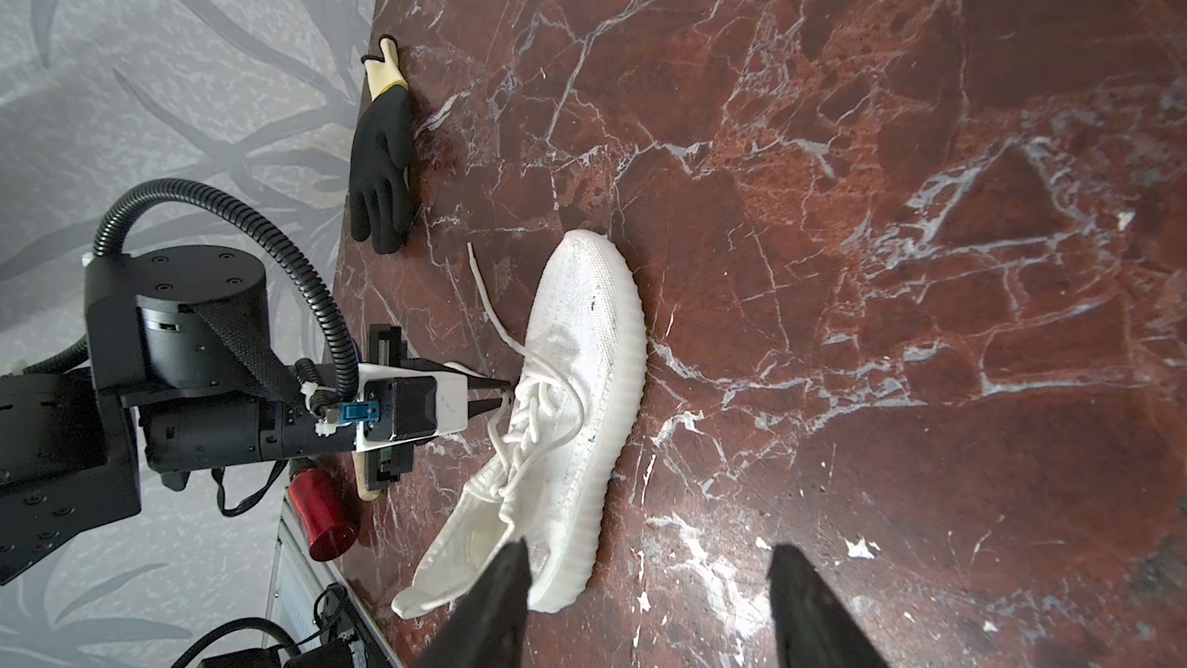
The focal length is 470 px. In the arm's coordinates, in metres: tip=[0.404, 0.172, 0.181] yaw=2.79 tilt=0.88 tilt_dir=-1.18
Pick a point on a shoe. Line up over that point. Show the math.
Shoe: at (570, 409)
Spot straight below the gripper: (864, 446)
Offset right in the image ≈ -0.166 m
Offset up in the image ≈ 0.011 m
Image right, in the arm's axes = (cos(yaw), sin(yaw)) = (cos(2.79), sin(2.79)) = (-0.939, 0.344)
Image up, in the arm's axes = (-sin(yaw), cos(yaw)) = (-0.344, -0.939)
Move = offset right × image right + offset up × image up = -0.166 × (-0.939, 0.344) + 0.011 × (-0.344, -0.939) = (0.152, -0.067) m
New position = tip + move = (0.404, 0.172) + (0.152, -0.067) = (0.556, 0.105) m
Length of the move = √(0.152² + (-0.067)²) = 0.166 m
Lined up already (within 0.02 m)? 0.166 ≥ 0.02, so no
